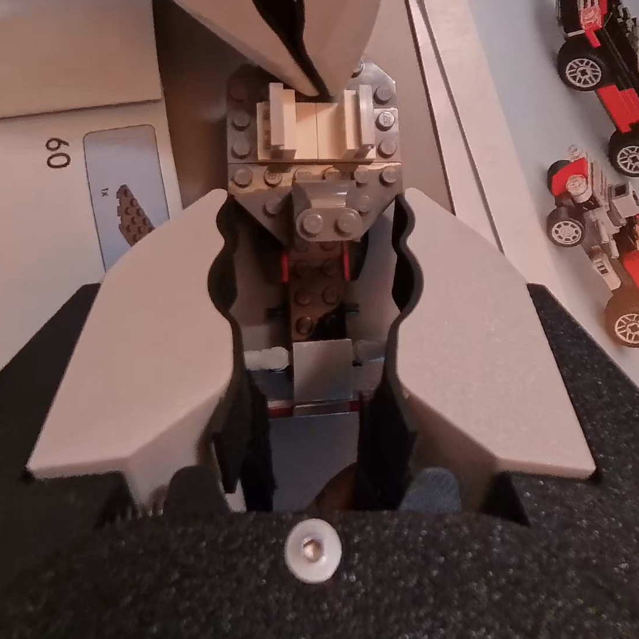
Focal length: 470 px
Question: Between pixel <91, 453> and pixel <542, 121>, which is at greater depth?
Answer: pixel <542, 121>

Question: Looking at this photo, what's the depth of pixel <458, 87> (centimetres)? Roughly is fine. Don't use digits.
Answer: fourteen centimetres

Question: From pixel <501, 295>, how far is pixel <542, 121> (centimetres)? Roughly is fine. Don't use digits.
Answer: nine centimetres

